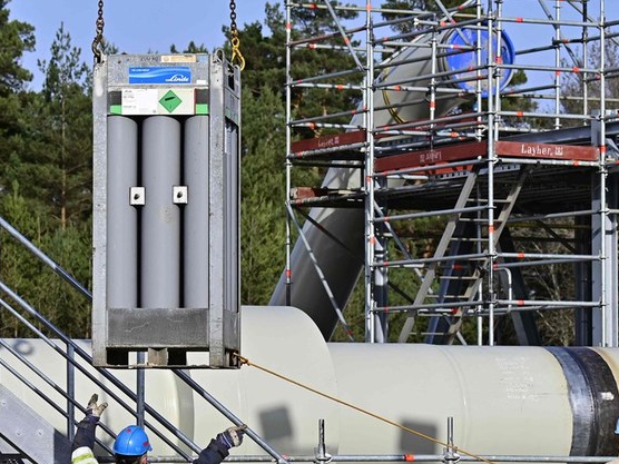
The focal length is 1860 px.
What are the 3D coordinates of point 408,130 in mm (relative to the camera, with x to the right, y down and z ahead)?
(1373, -1414, 26033)

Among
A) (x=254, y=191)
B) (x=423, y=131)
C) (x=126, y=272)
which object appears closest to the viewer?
(x=126, y=272)

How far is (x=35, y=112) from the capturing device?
169 ft

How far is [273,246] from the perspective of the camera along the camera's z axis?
1661 inches

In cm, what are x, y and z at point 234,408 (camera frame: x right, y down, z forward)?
(-59, 138, 1453)

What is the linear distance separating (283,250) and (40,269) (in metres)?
5.63

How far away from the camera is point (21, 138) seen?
51190 millimetres

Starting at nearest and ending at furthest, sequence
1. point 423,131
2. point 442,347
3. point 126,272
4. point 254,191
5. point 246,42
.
point 126,272
point 442,347
point 423,131
point 254,191
point 246,42

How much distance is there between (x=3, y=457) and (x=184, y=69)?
11.0 ft

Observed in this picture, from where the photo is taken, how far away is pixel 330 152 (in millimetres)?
26506

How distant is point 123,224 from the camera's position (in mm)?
11400

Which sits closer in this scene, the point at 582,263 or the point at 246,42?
the point at 582,263

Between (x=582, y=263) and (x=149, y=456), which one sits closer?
(x=149, y=456)

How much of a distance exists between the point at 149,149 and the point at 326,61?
47.0m

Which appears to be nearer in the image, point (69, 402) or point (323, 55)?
point (69, 402)

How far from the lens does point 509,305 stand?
22.9 meters

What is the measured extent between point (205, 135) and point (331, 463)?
431 centimetres

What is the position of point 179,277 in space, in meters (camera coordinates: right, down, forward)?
(-0.80, 0.28, 11.43)

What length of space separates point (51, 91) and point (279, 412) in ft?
128

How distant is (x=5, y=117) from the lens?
50841 millimetres

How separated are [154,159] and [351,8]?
603 inches

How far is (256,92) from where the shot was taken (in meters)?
56.2

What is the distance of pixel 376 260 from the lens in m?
26.4
